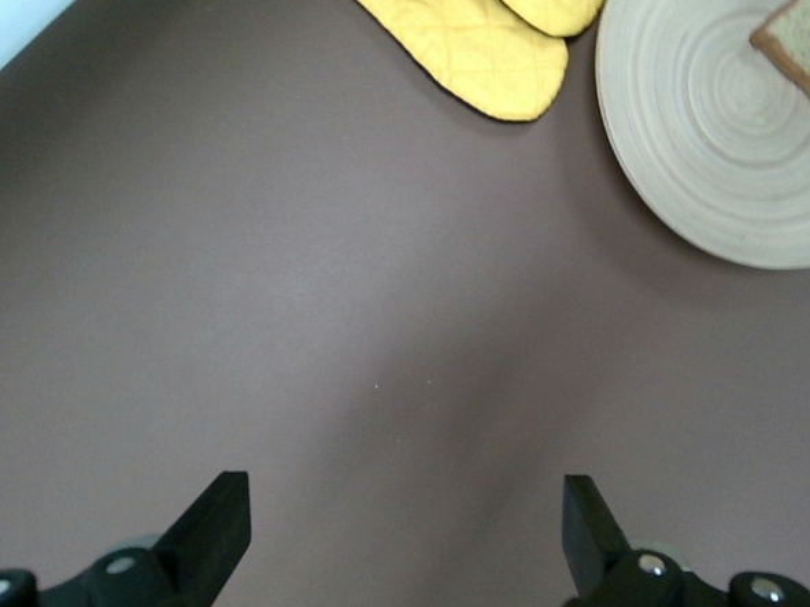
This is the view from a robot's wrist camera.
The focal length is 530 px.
How far is the plate at (738, 162) from where the fingertips are? -> About 0.387 meters.
